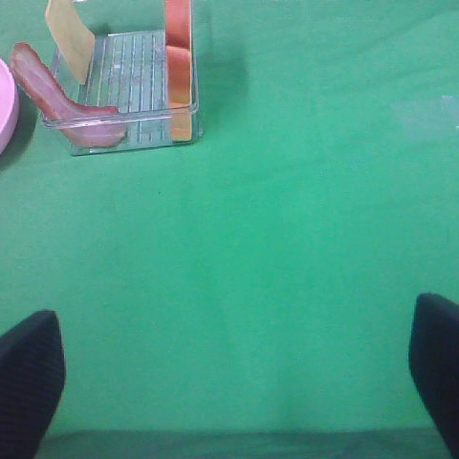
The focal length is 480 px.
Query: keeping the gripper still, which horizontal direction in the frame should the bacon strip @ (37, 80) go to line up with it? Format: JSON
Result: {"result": "right"}
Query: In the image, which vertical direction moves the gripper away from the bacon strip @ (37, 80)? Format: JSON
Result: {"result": "down"}
